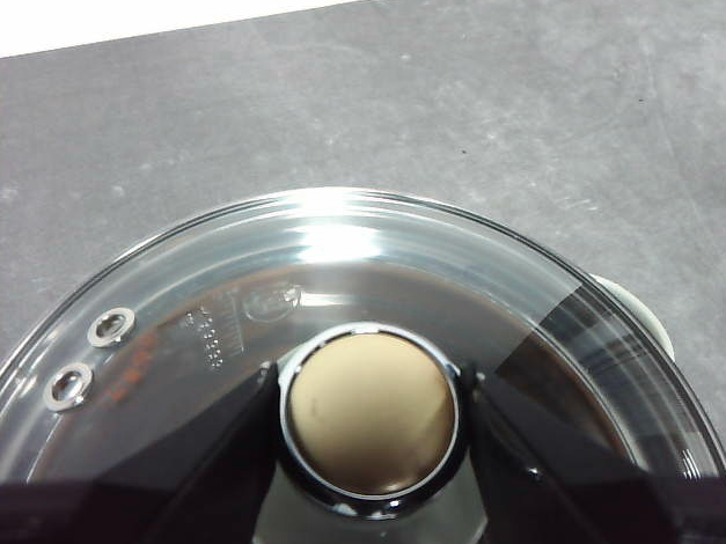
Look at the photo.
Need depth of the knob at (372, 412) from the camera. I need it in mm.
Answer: 117 mm
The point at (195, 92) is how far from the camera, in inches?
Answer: 20.0 in
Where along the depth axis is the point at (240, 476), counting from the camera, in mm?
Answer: 105 mm
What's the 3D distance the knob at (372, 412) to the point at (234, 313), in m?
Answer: 0.082 m
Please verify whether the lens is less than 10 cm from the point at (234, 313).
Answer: no
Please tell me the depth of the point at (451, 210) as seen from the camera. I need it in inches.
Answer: 8.0 in
